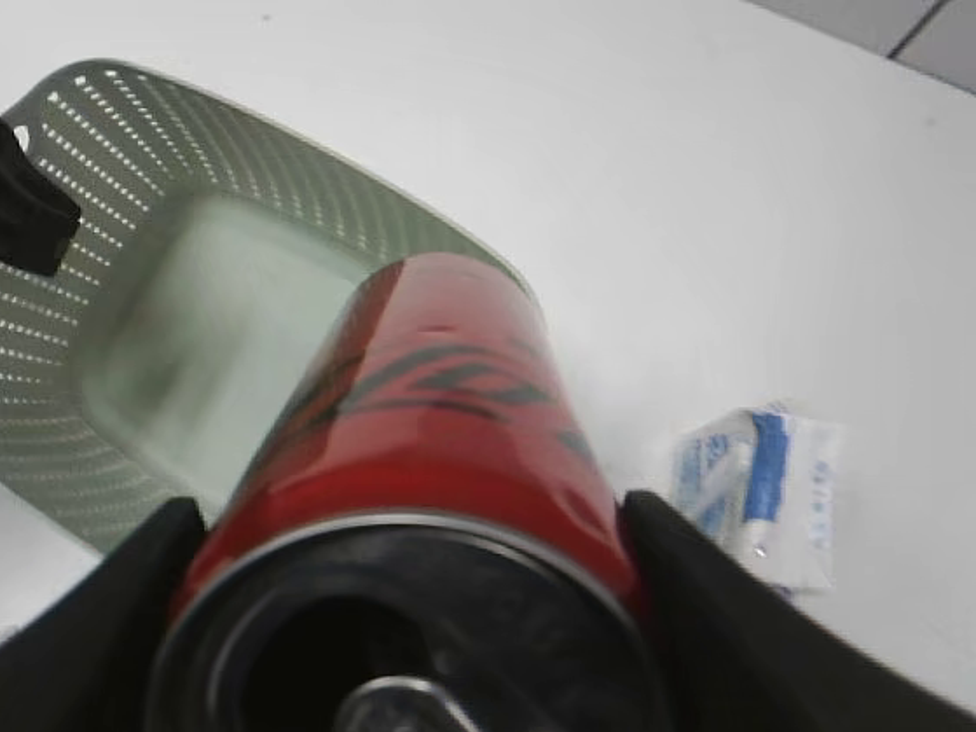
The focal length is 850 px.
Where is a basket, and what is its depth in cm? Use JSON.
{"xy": [112, 385], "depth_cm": 42.3}
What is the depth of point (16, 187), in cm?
28.9
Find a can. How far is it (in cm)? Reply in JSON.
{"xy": [404, 654], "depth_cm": 8.6}
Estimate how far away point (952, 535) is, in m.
0.393
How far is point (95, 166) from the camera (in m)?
0.384
